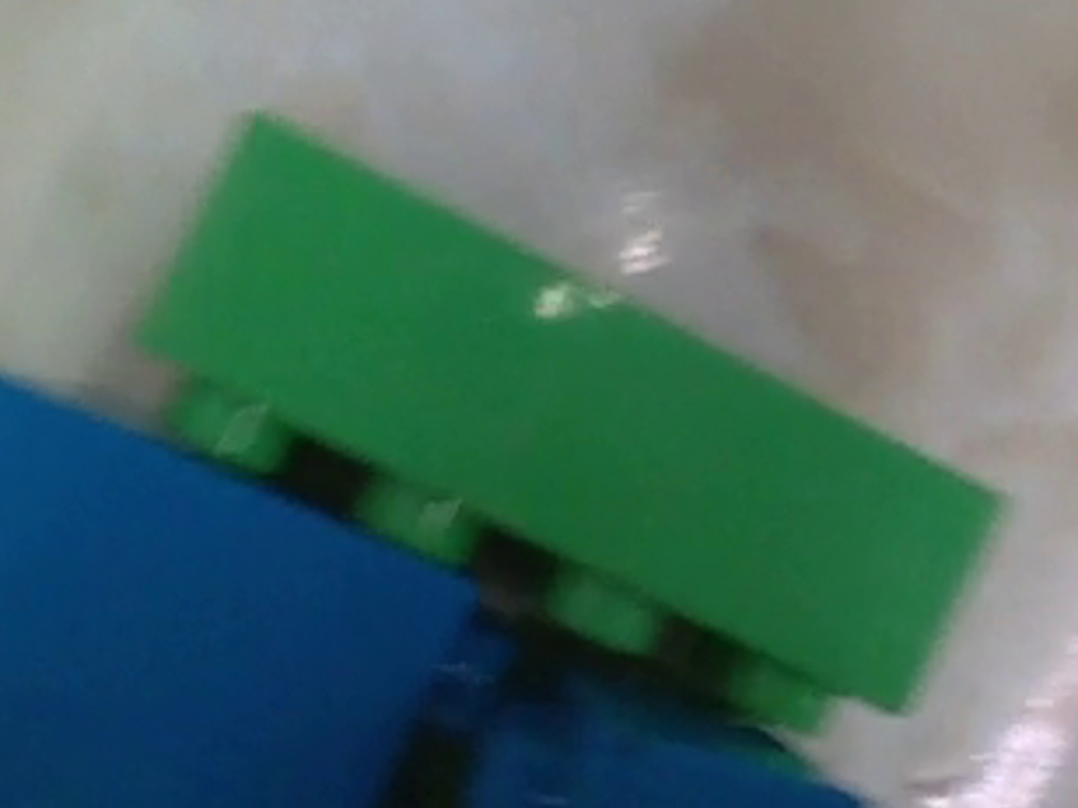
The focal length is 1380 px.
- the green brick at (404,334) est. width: 0.02 m.
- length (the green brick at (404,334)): 0.06 m.
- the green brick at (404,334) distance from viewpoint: 0.10 m.
